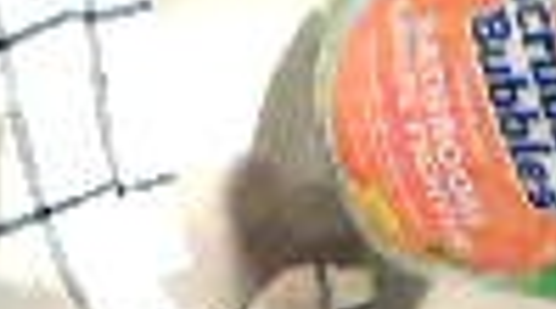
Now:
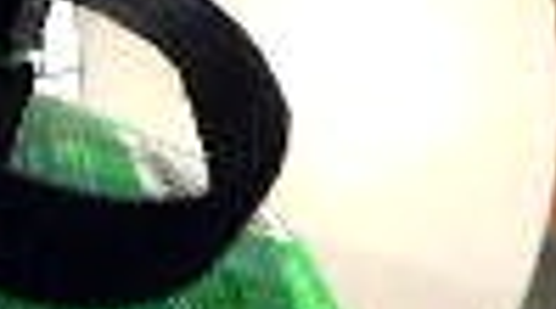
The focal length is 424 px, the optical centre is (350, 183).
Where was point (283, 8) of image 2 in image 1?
hidden
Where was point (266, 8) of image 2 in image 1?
hidden
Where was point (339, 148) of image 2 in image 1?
hidden
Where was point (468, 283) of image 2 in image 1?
out of view
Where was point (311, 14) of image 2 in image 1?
hidden
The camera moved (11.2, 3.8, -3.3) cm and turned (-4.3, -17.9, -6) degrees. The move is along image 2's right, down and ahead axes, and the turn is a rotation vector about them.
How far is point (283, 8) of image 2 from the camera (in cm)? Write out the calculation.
In image 1: hidden, so can't triangulate
Estimated depth ≈ 20.0 cm
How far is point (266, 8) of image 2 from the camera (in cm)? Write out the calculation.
In image 1: hidden, so can't triangulate
Estimated depth ≈ 19.8 cm
